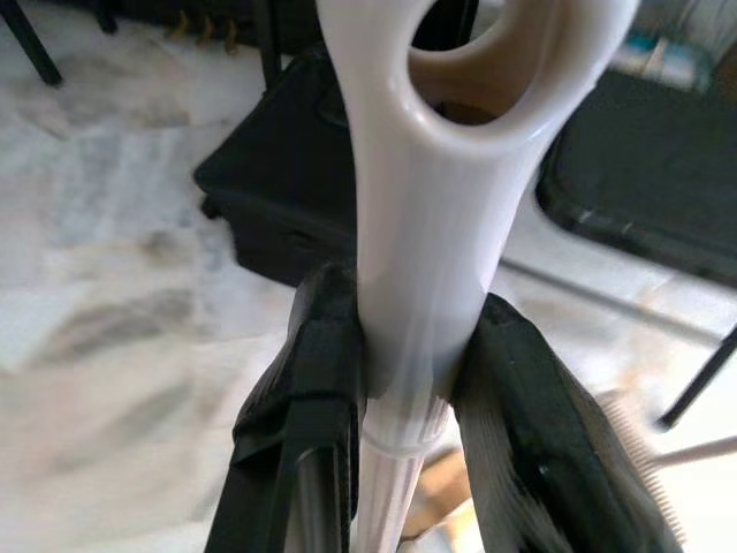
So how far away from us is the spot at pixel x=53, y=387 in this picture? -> Approximately 32.0 inches.
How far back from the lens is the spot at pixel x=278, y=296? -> About 35.5 inches from the camera.
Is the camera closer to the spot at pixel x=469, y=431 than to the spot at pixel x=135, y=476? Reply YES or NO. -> YES
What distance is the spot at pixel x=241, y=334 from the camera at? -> It's about 33.9 inches away.
